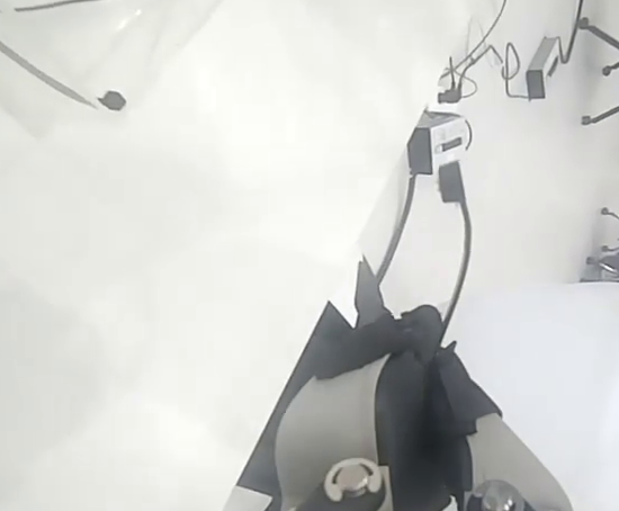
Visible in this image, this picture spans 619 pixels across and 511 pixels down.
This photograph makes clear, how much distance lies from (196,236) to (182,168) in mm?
30

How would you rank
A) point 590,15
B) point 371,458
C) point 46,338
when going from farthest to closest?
point 590,15 → point 46,338 → point 371,458

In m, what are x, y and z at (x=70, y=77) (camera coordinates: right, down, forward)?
(-0.078, -0.057, 0.225)

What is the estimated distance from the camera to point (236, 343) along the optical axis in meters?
0.285

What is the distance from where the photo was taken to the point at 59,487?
22.1cm

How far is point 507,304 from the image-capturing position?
1.217 ft

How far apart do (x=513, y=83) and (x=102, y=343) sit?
7.450ft

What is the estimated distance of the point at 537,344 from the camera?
32.5cm

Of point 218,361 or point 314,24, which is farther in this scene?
point 314,24

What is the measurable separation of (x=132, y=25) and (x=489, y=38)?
1985 mm

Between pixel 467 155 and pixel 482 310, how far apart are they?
1.661 meters

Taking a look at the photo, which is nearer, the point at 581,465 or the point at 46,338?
the point at 46,338

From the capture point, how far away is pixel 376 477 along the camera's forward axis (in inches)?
3.41

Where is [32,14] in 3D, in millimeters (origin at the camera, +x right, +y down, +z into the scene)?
(-84, -72, 217)

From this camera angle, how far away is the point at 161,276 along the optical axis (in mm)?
252

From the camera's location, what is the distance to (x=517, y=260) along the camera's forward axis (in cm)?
244.5

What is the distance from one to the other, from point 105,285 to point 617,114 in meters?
3.994

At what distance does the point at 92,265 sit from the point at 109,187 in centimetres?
3.1

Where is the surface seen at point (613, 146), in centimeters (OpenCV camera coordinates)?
(226.8, -80.9, 356.7)

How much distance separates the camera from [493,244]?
219.9 centimetres

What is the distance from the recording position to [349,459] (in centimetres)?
9.2

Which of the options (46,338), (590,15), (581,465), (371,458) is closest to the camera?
(371,458)
